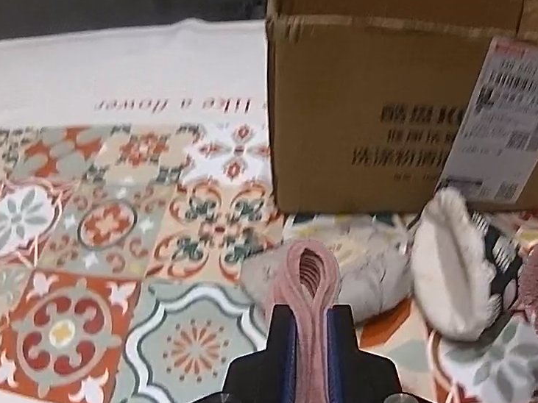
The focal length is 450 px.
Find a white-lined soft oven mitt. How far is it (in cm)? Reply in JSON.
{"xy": [464, 266], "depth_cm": 24.3}
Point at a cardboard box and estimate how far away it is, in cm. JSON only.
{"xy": [374, 56], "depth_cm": 24.8}
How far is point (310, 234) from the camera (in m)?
0.319
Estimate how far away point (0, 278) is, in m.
0.279
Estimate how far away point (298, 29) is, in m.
0.235
